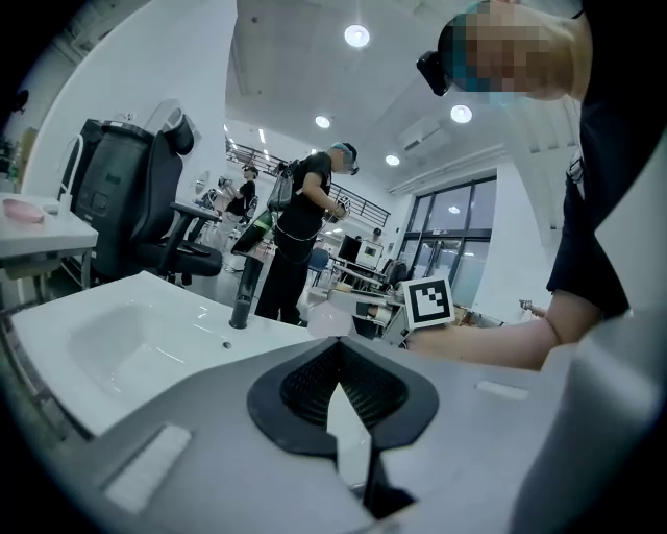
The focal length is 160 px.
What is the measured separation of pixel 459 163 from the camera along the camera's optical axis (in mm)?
3372

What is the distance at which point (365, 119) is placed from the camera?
3884 millimetres

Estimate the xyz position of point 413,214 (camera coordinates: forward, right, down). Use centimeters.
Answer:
(563.8, 304.0, -193.0)

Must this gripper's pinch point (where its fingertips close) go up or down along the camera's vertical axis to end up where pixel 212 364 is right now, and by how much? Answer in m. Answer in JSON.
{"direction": "down", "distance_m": 0.136}

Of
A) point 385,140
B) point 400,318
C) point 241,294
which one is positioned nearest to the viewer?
point 400,318

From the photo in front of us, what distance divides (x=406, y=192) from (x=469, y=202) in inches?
101.86

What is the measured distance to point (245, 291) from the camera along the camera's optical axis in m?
0.282

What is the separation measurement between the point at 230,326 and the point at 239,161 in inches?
265.34

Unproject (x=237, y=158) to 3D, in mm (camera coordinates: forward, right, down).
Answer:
(4663, -3663, -3950)

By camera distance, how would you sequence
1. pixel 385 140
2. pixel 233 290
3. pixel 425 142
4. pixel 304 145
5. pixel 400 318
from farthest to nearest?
pixel 304 145 > pixel 385 140 > pixel 425 142 > pixel 233 290 > pixel 400 318

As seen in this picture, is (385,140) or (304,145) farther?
(304,145)

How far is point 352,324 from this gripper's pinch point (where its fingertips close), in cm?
17.3

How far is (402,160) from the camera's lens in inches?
191.70

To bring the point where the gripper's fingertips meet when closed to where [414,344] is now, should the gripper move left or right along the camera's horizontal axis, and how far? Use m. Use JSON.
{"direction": "right", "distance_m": 0.107}

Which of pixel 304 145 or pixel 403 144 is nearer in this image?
pixel 403 144

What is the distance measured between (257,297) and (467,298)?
14.084ft

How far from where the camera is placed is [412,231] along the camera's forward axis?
551.4cm

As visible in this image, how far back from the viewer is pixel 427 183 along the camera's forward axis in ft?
15.664

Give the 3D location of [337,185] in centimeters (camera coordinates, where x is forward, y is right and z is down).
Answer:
(565.6, 7.0, -301.0)

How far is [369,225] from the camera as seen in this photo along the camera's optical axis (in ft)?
19.469

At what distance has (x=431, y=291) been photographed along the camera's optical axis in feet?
0.626

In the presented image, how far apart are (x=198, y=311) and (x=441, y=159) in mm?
6401

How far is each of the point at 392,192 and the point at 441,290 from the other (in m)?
6.957

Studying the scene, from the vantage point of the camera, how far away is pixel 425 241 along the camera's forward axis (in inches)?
190.87

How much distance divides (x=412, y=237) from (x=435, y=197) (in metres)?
1.705

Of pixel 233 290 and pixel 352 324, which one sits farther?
pixel 233 290

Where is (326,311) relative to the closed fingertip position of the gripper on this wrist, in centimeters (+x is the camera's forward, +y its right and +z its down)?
(16.5, -2.3, 3.2)
